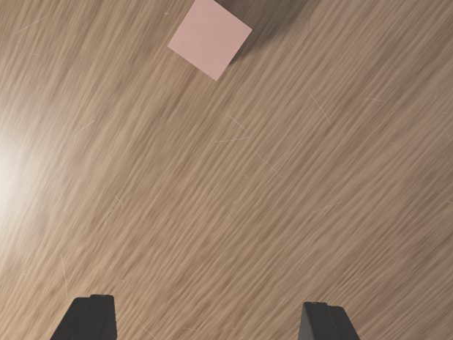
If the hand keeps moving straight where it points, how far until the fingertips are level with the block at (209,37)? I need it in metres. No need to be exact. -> For the fingertips to be even with the block at (209,37), the arm must advance 0.23 metres.
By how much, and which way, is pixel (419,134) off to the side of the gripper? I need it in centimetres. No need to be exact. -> To line the gripper up with pixel (419,134), it needs to move 19 centimetres right.
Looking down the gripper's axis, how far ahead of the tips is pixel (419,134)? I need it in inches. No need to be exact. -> For the fingertips to be even with pixel (419,134), the arm must advance 11 inches.
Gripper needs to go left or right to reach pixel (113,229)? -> To grasp pixel (113,229), the jaws have to slide left.
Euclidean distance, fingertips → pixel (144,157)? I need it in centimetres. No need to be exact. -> The distance from the fingertips to pixel (144,157) is 29 centimetres.
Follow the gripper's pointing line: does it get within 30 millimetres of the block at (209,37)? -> No.
